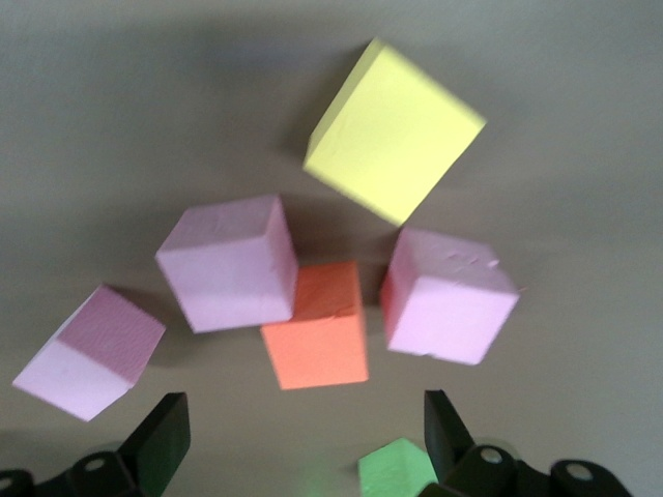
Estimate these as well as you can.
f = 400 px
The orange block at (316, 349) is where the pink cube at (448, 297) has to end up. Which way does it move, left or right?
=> left
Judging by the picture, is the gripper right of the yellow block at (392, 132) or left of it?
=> left
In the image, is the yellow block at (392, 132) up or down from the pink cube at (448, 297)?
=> up
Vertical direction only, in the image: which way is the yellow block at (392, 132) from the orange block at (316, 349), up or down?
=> up
